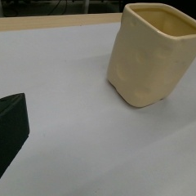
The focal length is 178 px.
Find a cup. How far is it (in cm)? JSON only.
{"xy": [155, 52], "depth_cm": 18.2}
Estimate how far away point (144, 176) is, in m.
0.184
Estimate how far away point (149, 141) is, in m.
0.214
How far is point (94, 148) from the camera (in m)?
0.195
